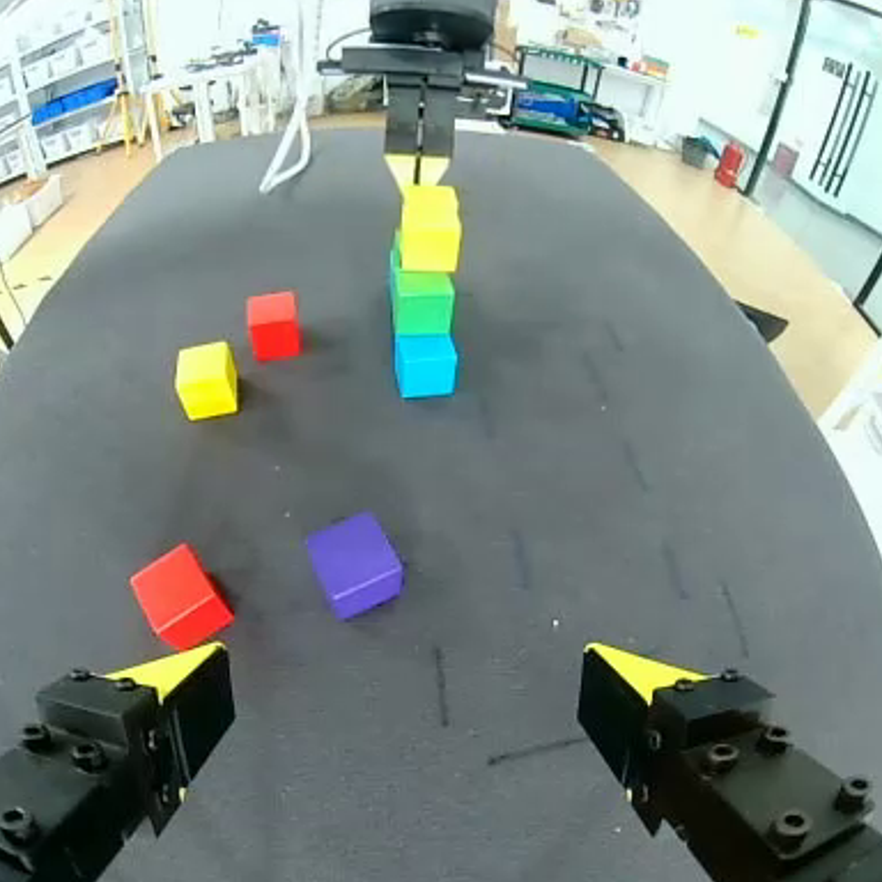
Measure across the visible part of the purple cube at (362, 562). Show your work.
Actual span ~ 3.1 cm
Opposite edges: (321, 580), (393, 549)
Apparent span = sqrt((393 - 321)**2 + (580 - 549)**2) = 78 px
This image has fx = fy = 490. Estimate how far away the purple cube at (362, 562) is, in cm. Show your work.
Distance = focal length * actual span / apparent span = 490 * 3.1 / 78 = 19.5 cm
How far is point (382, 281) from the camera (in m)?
0.347
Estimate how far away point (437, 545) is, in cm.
22.7
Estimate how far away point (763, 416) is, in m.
0.298
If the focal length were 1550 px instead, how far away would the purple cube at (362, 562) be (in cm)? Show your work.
Distance = focal length * actual span / apparent span = 1550 * 3.1 / 78 = 61.6 cm
